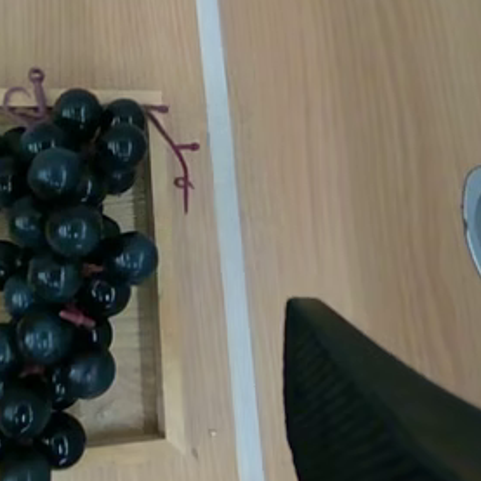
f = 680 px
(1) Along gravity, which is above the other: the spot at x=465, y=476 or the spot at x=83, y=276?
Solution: The spot at x=465, y=476.
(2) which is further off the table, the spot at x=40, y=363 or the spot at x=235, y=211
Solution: The spot at x=40, y=363.
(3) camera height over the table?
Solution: 31.8 cm.
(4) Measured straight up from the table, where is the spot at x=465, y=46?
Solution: 0.0 cm.
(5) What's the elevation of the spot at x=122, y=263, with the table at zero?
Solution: 5.8 cm.
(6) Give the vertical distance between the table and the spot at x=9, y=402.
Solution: 5.3 cm.
